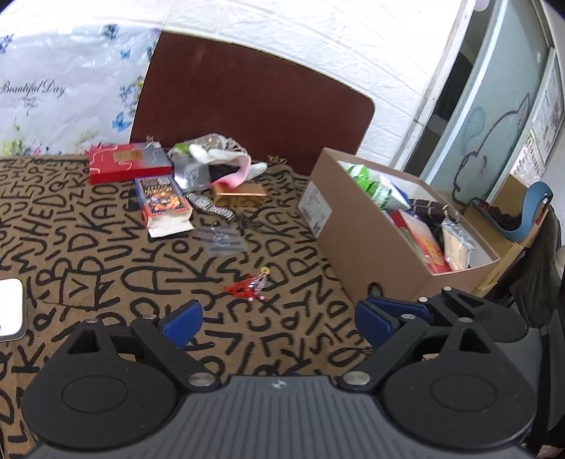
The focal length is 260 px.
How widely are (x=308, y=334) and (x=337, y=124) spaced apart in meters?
0.467

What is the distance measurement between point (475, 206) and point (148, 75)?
1.309 metres

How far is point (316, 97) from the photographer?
48.7cm

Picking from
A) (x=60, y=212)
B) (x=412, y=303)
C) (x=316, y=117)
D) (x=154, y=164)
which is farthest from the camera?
(x=316, y=117)

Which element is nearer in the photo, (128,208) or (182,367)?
(182,367)

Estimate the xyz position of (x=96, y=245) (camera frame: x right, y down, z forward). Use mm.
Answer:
(-209, 8, 251)

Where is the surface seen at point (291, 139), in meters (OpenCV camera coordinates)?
(0.028, -0.213, 0.537)

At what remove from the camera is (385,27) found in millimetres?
441

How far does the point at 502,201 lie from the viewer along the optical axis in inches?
41.97

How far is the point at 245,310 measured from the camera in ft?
0.873

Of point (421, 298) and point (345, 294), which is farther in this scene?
point (345, 294)

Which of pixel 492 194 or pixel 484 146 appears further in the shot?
pixel 492 194

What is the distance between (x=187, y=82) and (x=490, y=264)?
23.89 inches

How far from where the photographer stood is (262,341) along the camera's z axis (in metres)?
0.244

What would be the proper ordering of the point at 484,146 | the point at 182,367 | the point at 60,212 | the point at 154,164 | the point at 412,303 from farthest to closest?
1. the point at 484,146
2. the point at 154,164
3. the point at 60,212
4. the point at 412,303
5. the point at 182,367

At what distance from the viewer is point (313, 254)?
37.6 centimetres

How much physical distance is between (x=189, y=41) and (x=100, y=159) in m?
0.251

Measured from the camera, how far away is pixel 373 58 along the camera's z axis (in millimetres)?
497

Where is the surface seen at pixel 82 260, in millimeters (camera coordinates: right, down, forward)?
(-213, 23, 228)

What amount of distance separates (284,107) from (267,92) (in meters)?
0.049

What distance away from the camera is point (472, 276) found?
301 millimetres

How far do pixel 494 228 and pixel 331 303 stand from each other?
1089mm

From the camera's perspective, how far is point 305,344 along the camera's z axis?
25.5cm
